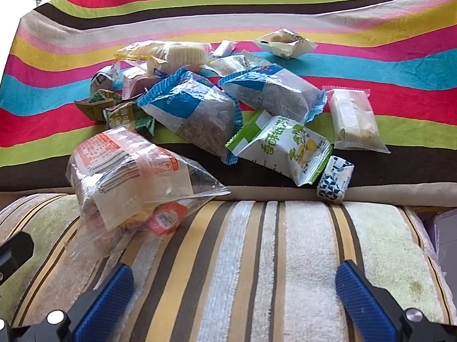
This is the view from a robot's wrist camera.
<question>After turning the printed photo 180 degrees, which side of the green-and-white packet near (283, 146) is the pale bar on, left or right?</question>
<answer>Left.</answer>
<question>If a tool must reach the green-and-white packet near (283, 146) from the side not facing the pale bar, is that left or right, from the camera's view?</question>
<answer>Left.</answer>
